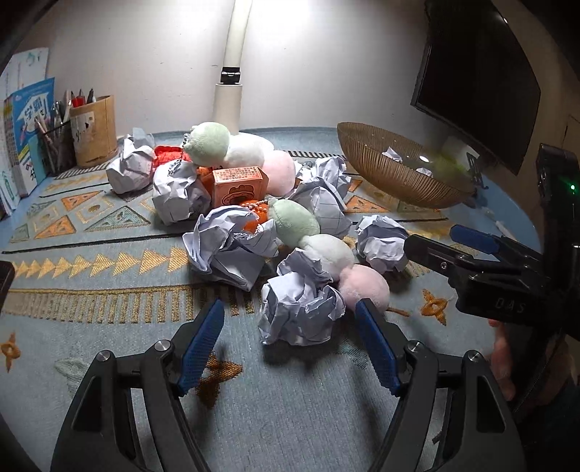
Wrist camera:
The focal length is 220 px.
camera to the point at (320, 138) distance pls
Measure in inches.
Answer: 18 in from the camera.
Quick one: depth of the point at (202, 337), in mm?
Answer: Maybe 85 mm.
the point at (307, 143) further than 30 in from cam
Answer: Nope.
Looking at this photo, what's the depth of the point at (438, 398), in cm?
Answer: The depth is 10 cm.
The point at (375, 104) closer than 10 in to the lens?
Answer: Nope.
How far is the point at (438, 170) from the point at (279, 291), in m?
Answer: Best guess: 0.43 m.
